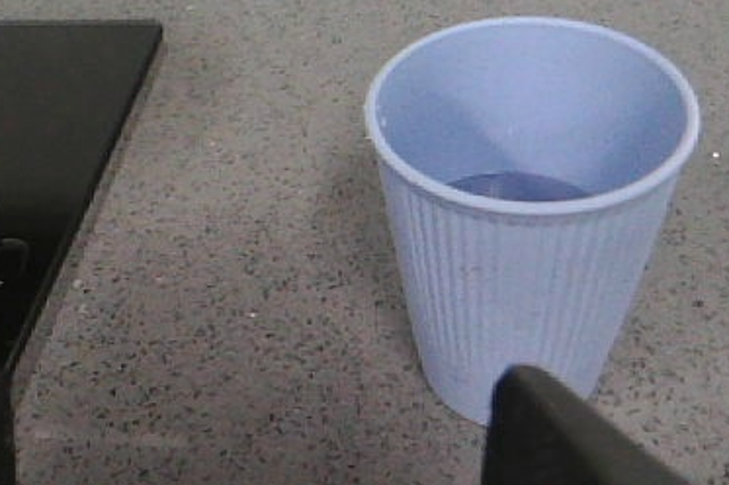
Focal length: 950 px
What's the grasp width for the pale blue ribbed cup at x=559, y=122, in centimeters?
The pale blue ribbed cup at x=559, y=122: about 7.1 cm.
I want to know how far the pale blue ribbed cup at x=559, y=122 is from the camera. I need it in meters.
0.282 m or so.
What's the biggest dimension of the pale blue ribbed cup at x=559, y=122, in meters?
Estimated 0.112 m.
